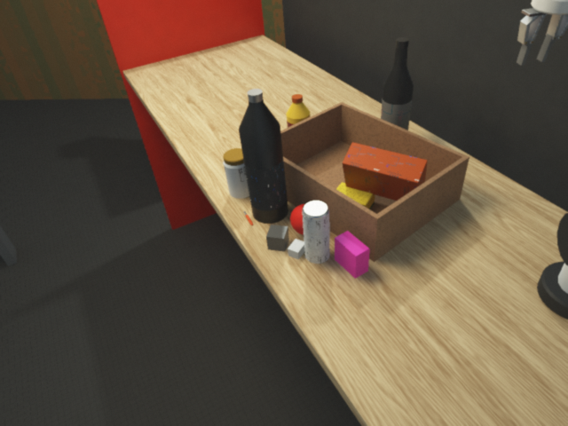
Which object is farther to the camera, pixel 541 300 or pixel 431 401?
pixel 541 300

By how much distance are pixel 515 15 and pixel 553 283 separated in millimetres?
666

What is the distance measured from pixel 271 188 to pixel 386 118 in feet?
1.32

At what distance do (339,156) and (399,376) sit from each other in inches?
26.05

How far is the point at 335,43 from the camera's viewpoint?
179.0 centimetres

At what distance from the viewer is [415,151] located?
1.07 meters

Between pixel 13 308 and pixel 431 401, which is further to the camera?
pixel 13 308

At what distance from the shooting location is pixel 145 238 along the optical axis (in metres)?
2.41

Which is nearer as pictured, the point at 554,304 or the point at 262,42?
the point at 554,304

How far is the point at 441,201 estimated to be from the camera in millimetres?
985

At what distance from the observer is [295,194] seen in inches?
41.28

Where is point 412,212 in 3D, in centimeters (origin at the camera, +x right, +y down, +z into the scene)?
(26.9, -0.1, 91.9)

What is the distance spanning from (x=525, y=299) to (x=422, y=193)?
274 mm

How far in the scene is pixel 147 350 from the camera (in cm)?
186.1

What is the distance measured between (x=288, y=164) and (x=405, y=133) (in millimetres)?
306

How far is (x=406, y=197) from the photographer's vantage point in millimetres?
880

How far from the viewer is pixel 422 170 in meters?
0.92

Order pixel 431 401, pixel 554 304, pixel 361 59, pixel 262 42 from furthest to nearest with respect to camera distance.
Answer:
pixel 262 42 → pixel 361 59 → pixel 554 304 → pixel 431 401

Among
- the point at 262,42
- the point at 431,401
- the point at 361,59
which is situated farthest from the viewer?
the point at 262,42

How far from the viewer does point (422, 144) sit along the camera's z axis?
104.5 cm

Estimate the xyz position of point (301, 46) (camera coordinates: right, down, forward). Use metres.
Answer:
(0.081, -0.777, 2.045)

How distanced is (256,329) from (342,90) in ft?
3.45

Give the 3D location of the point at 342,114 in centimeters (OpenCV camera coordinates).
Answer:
(16.3, -27.5, 122.8)
